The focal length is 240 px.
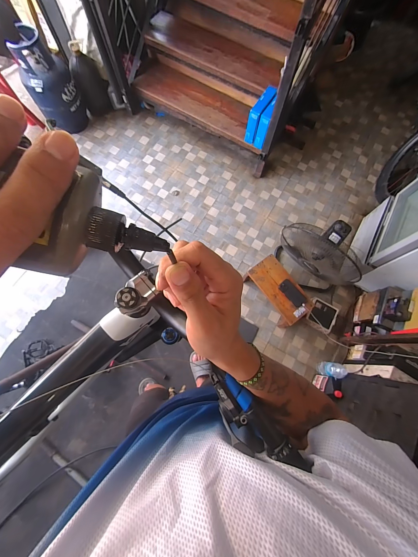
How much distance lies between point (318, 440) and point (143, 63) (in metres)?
2.473

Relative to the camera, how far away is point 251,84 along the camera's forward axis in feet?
5.106

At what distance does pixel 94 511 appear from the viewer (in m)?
0.252

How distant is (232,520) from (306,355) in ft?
4.813

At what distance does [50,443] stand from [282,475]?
1515 mm

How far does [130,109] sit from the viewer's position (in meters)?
1.945

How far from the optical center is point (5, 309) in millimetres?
1511

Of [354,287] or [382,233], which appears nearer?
[382,233]

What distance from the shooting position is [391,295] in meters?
1.376

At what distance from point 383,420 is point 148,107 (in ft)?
8.448

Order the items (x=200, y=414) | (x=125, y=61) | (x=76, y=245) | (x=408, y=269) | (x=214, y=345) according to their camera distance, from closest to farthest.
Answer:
(x=76, y=245)
(x=214, y=345)
(x=200, y=414)
(x=408, y=269)
(x=125, y=61)

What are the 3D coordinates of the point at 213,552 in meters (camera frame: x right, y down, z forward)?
(0.004, 0.214, 0.184)

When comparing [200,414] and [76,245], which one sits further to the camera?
[200,414]

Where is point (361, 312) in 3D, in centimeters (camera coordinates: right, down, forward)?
(97.4, 21.9, 150.3)

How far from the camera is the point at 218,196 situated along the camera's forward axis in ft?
5.911

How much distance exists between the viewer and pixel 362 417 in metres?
1.069

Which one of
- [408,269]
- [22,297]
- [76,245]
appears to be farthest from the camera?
[22,297]

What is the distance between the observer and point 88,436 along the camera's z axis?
4.355 feet

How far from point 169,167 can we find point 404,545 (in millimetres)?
2061

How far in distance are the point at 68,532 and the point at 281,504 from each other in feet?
0.676

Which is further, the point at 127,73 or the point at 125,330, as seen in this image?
the point at 127,73

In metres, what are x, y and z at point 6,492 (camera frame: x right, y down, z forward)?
(-1.045, 1.107, 1.216)

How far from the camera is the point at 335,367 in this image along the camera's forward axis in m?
1.332
